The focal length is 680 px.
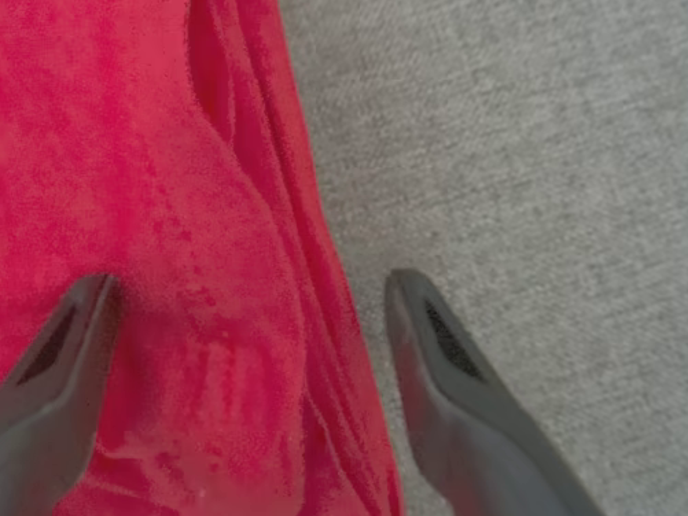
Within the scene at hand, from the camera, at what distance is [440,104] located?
0.107 metres

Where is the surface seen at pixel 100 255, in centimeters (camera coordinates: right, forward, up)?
(-3.8, 10.1, 0.0)

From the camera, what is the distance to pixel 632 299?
0.109 metres

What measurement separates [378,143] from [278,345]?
3.5 centimetres

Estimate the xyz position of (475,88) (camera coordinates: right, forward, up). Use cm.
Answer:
(2.0, 10.8, 2.6)

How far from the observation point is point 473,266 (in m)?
0.108

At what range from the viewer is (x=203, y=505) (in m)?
0.101

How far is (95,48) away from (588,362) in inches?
3.52

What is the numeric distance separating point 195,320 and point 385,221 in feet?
0.108

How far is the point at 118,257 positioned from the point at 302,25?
1.81 inches

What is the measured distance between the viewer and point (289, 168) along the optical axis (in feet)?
0.340

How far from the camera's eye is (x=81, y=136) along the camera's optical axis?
10.0cm

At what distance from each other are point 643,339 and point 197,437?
0.231 feet

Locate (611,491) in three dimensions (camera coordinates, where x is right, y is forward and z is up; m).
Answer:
(0.042, 0.110, -0.037)

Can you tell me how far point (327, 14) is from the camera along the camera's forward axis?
0.349 ft

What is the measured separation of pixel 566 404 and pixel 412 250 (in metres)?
0.034

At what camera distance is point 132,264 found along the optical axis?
3.95 inches

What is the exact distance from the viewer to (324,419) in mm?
101
